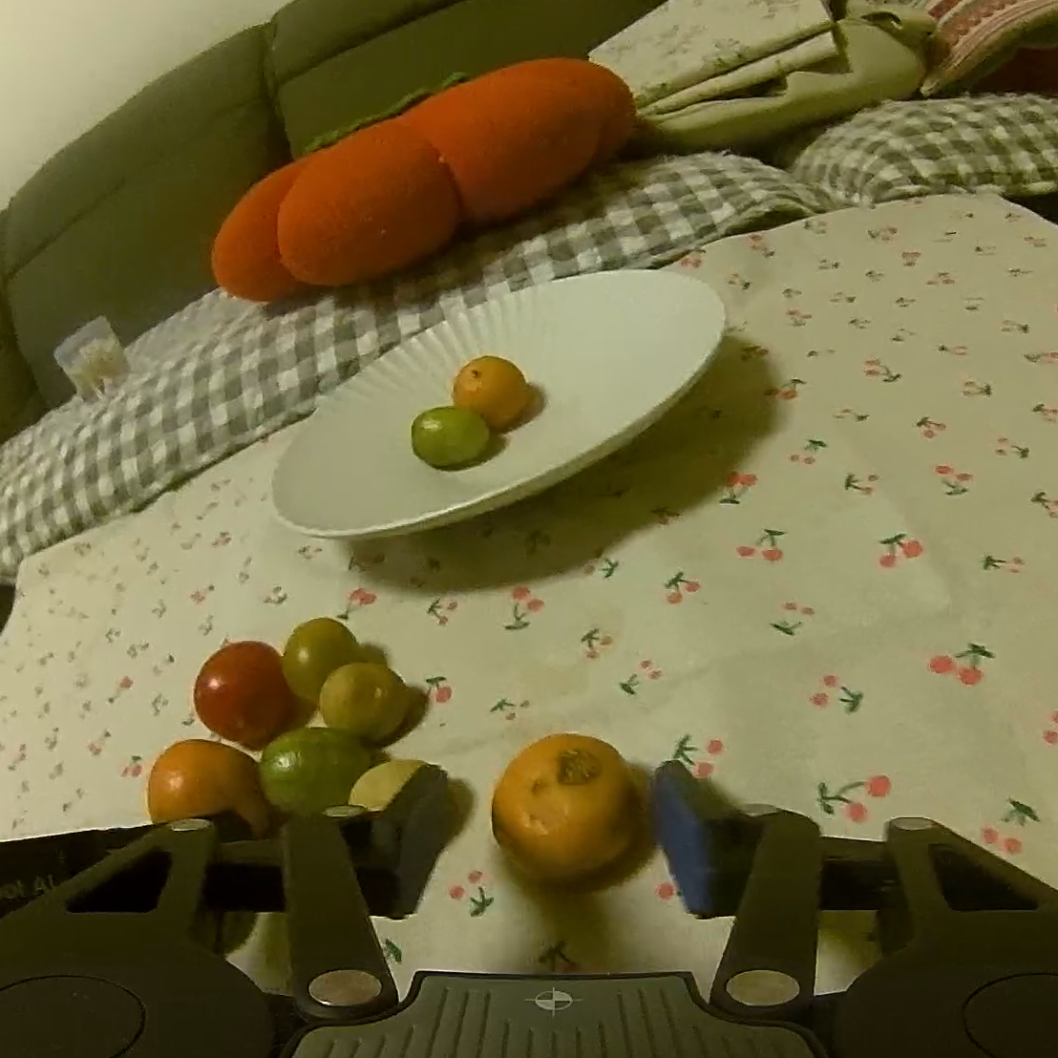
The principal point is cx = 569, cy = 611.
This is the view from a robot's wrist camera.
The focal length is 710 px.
What are the coordinates, in centimetres, of the green lime in a camera-centered frame with axes x right, y down, z forward?
(-4.7, -7.7, 30.8)
Locate the mandarin in 3D relative to the camera. Output x, y, z in centimetres, where the axes are x right, y down, z forward.
(0.2, 4.2, 15.1)
